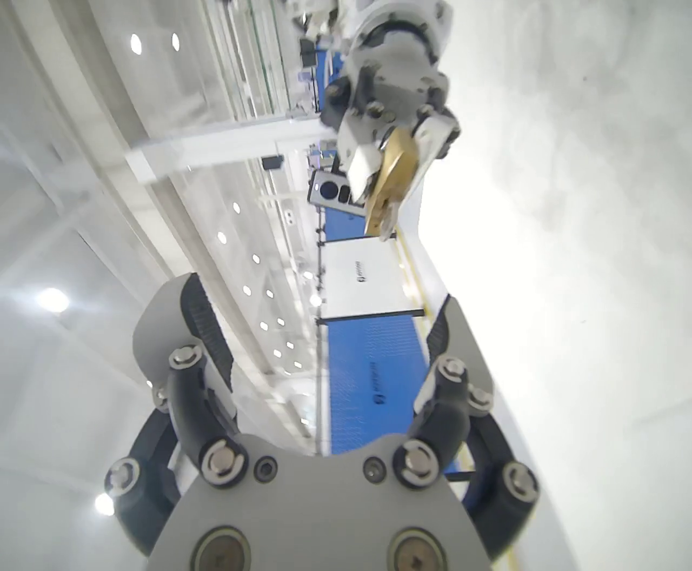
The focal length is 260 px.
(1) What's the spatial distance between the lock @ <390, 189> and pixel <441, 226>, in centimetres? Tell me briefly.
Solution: distance from the lock @ <390, 189> to pixel <441, 226> is roughly 52.1 cm
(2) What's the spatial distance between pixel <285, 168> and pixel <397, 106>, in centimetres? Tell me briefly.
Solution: distance from pixel <285, 168> to pixel <397, 106> is roughly 563.3 cm
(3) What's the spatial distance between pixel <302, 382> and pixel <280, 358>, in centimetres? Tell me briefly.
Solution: distance from pixel <302, 382> to pixel <280, 358> is roughly 86.1 cm
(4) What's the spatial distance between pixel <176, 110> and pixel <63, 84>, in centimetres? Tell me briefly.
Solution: distance from pixel <176, 110> to pixel <63, 84> is roughly 163.3 cm
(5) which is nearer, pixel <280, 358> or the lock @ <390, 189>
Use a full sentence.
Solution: Comparing how far pixel <280, 358> and the lock @ <390, 189> are from the camera, the nearer is the lock @ <390, 189>.
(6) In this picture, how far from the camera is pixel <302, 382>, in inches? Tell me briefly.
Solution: Pixel <302, 382> is at a depth of 231.0 in.
